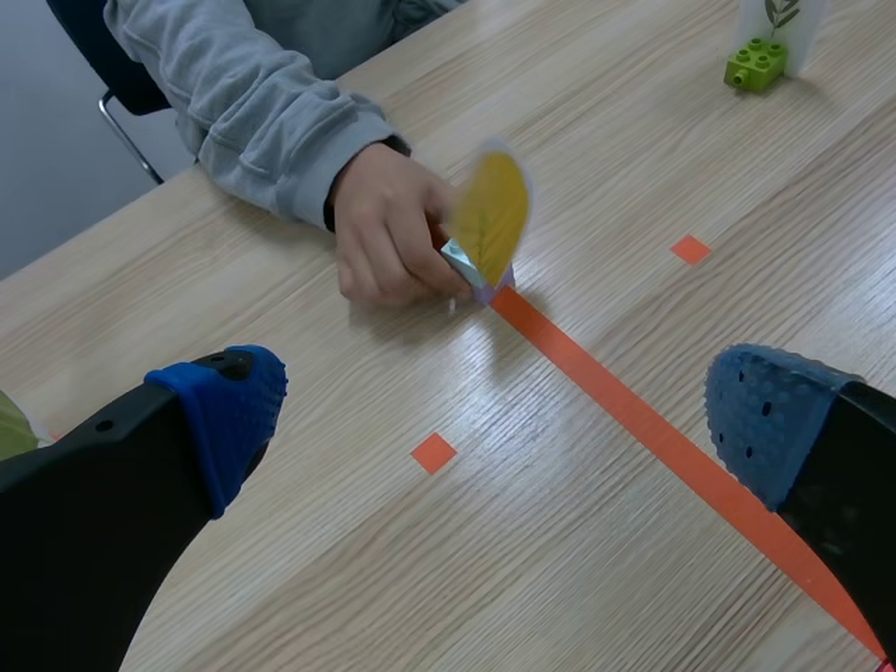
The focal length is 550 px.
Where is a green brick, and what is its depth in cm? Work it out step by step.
Position in the image: (756, 63)
Edges: (728, 59), (784, 71)
Size in the image = sqrt((784 - 728)^2 + (71 - 59)^2) = 57 px
Real size: about 4.3 cm
Distance from the camera = focal length * real size / size in the image = 550 * 4.3 / 57 = 41.5 cm
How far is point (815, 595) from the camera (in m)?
0.25
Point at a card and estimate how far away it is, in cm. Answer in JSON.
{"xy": [490, 213], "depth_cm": 30.0}
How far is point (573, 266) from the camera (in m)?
0.37
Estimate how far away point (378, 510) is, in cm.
31.0
